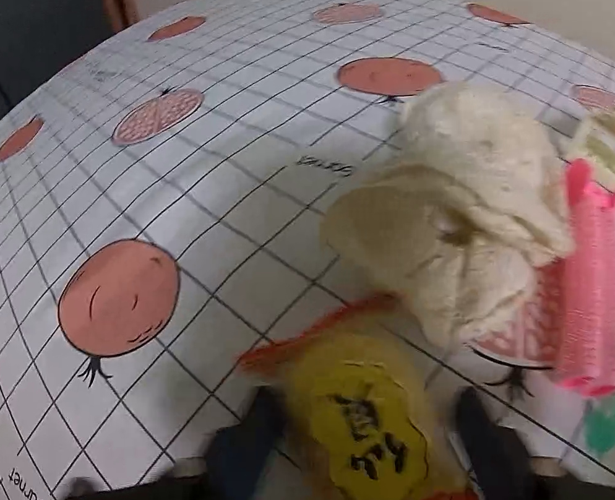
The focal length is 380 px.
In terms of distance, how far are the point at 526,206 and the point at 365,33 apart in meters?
0.256

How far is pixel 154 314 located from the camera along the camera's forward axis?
0.153m

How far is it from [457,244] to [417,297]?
24 mm

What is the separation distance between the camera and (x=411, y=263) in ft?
0.404

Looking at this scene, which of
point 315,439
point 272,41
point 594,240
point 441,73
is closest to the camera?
point 315,439

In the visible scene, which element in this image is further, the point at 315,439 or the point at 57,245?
the point at 57,245

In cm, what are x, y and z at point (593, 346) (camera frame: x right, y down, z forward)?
(9.1, 2.9, 9.4)

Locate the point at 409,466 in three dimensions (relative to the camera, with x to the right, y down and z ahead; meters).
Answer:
(0.025, 0.056, 0.084)

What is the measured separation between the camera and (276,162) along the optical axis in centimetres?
19.7

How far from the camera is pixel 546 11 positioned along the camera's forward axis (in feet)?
0.963

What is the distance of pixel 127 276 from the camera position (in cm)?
16.7

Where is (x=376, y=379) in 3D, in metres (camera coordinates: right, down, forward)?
(0.019, 0.035, 0.098)

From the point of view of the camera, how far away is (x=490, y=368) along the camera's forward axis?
0.120 metres

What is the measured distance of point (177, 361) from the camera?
139 millimetres

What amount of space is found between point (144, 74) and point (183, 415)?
0.309m

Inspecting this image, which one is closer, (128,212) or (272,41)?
(128,212)

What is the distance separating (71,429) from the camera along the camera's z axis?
0.126 metres

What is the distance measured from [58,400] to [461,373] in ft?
0.561

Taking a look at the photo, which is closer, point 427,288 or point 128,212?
point 427,288

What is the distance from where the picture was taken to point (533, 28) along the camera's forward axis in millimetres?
298

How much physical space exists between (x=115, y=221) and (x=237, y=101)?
0.368 ft

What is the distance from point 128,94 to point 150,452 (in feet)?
0.939

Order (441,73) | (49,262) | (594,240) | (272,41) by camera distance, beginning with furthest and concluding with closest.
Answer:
1. (272,41)
2. (441,73)
3. (49,262)
4. (594,240)
